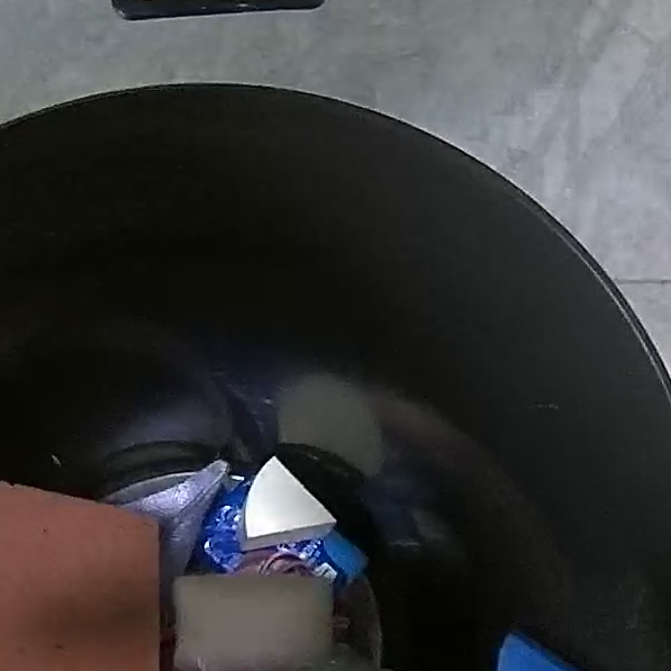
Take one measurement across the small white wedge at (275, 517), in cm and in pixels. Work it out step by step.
Real size ≈ 4.2 cm
Endpoints: (244, 548), (305, 489)
Size in pixels = √((305 - 244)² + (548 - 489)²) = 85 px
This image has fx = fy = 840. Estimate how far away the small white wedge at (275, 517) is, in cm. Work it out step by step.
Depth = focal length × real size / size in pixels = 840 × 4.2 / 85 = 41.5 cm
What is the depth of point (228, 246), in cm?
25.1
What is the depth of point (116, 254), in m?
0.245
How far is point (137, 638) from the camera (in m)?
0.314
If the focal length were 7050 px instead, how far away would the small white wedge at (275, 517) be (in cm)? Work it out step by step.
Depth = focal length × real size / size in pixels = 7050 × 4.2 / 85 = 348.4 cm
